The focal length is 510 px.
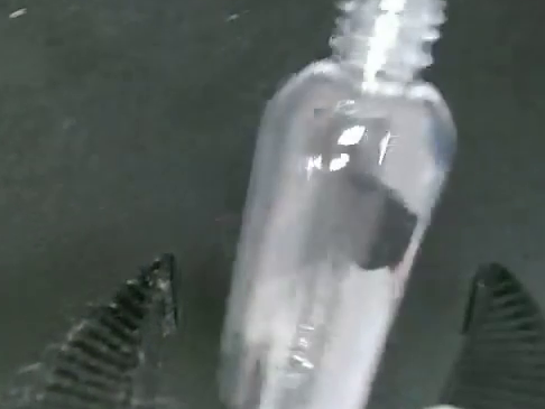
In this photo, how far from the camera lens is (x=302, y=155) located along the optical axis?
4.46 inches

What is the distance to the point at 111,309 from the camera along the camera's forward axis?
103 millimetres

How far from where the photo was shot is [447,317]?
7.19 inches

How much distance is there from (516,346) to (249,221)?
6.4 cm

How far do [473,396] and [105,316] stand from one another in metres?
0.068

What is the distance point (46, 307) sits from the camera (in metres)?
0.151

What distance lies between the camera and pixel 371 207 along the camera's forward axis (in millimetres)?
113

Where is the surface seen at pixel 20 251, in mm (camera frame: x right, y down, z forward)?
(-72, 14, 142)

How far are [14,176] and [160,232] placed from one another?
0.141ft

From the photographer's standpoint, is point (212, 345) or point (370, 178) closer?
point (370, 178)

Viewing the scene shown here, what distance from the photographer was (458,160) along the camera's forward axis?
0.156 m

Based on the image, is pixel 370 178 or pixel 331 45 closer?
pixel 370 178

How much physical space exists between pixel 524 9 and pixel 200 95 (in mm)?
90

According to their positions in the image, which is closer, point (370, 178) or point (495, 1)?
point (370, 178)

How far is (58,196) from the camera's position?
0.453ft

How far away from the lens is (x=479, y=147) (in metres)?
0.156

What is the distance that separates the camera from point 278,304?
0.125 m

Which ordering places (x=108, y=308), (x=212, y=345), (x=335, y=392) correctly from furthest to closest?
1. (x=212, y=345)
2. (x=335, y=392)
3. (x=108, y=308)

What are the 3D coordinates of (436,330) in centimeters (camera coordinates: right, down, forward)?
(5.7, 4.4, 18.4)

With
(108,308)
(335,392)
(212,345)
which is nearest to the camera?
(108,308)

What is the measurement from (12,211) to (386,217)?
10.0 centimetres

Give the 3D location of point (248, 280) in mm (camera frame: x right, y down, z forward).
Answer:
(-6, 19, 130)

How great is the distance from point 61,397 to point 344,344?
0.067 metres
